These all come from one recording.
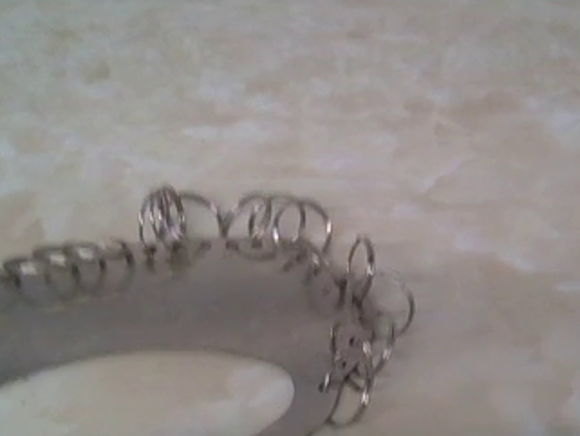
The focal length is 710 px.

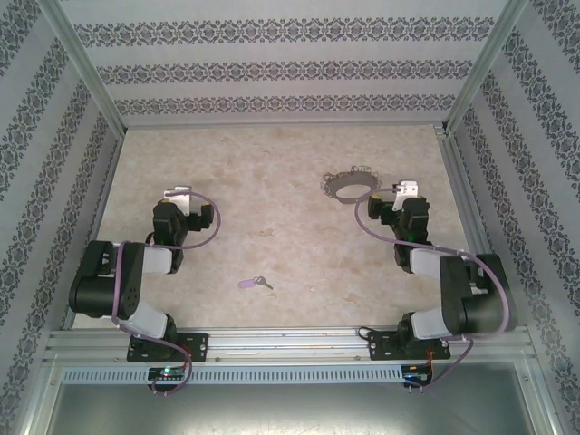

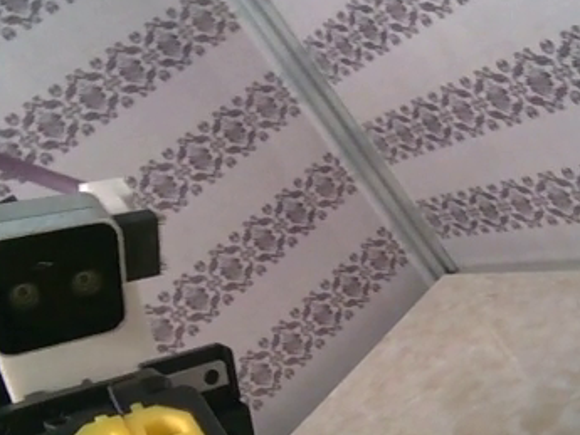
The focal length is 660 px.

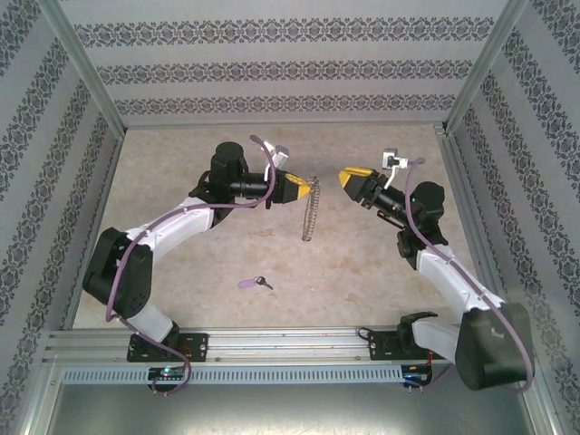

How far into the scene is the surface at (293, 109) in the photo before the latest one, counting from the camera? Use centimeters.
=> Around 92.6 centimetres.
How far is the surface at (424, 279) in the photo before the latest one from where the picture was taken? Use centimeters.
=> 97.3 centimetres.
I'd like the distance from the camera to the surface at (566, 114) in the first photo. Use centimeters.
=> Roughly 31.8 centimetres.
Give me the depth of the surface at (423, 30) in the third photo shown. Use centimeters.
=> Somewhere near 72.5 centimetres.
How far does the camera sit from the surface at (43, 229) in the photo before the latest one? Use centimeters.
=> About 19.8 centimetres from the camera.
